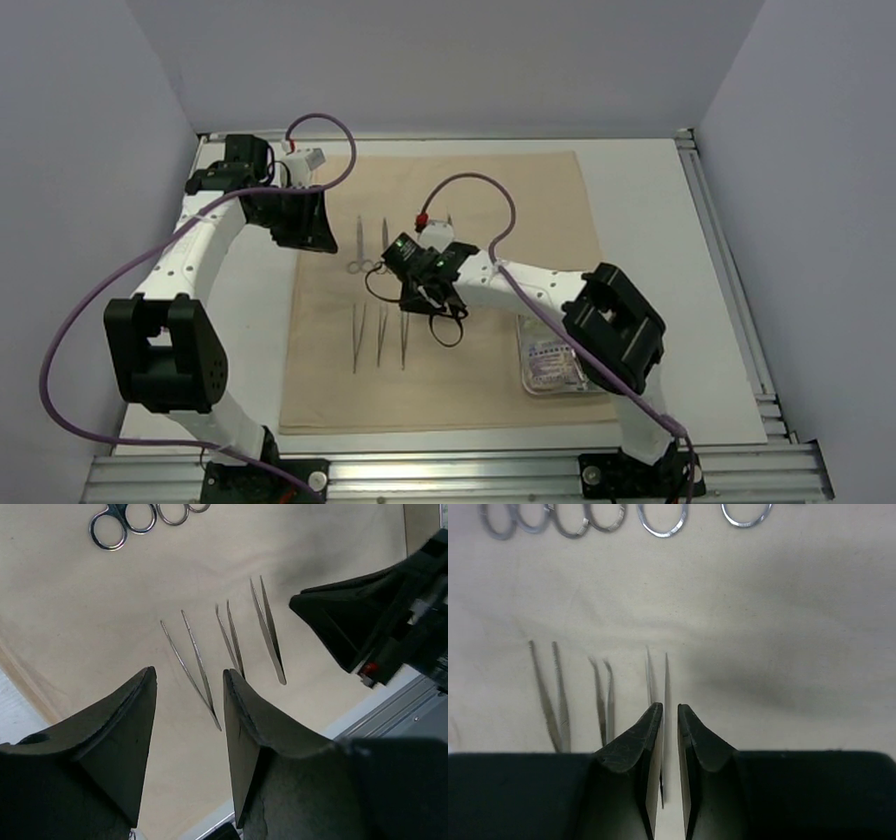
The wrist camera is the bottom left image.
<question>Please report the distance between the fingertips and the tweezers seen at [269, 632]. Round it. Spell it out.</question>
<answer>Twenty-one centimetres.</answer>
